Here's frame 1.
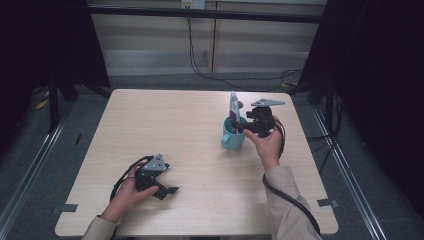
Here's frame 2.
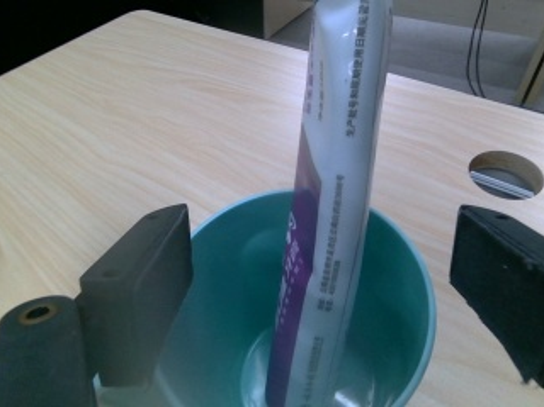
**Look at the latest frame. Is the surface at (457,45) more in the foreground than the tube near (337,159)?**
nope

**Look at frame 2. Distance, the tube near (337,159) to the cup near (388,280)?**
roughly 6.2 centimeters

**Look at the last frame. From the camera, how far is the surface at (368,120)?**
The surface at (368,120) sits about 9.3 centimeters away.

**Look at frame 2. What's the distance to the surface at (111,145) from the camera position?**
Roughly 35.1 centimeters.

